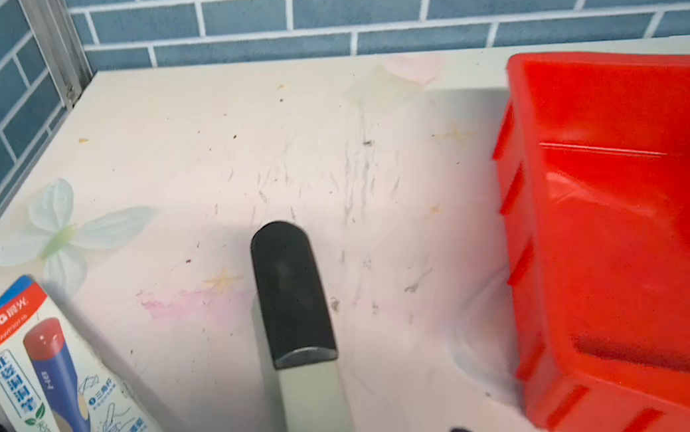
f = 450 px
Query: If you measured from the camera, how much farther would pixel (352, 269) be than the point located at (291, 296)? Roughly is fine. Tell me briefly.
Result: Pixel (352, 269) is farther by 0.08 meters.
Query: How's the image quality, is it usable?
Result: It's evenly lit and a bit soft, but the main objects are easy to make out.
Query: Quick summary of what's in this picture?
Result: A scuffed, pale tabletop with a red plastic bin on the right, a black-and-pale-green object in the middle and a printed pencil package at lower left, against a blue tile-pattern wall.
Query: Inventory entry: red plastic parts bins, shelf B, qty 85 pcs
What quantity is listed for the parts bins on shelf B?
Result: 85 pcs
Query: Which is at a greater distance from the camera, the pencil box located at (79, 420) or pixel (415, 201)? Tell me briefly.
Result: Pixel (415, 201) is the more distant one.
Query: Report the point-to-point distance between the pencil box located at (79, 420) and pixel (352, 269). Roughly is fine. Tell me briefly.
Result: Best guess: 0.16 meters.
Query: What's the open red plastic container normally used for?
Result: Storing or sorting small items
